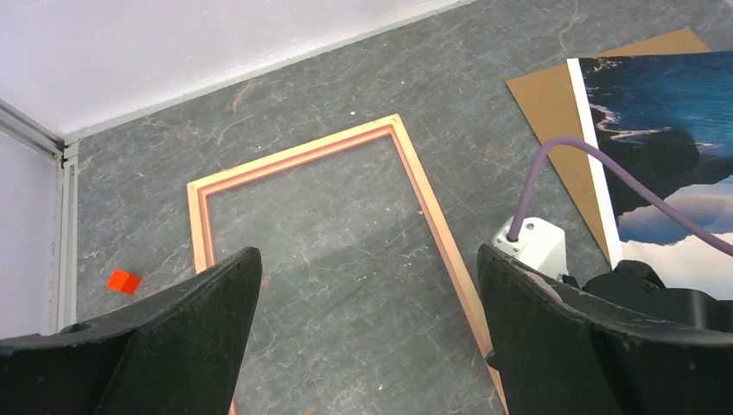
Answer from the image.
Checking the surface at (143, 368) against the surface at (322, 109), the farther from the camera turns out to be the surface at (322, 109).
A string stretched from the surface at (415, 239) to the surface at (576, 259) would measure 20.2 cm.
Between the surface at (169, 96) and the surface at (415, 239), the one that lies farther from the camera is the surface at (169, 96).
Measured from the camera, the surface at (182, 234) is 54.3 cm away.
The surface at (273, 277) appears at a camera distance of 50.0 cm.
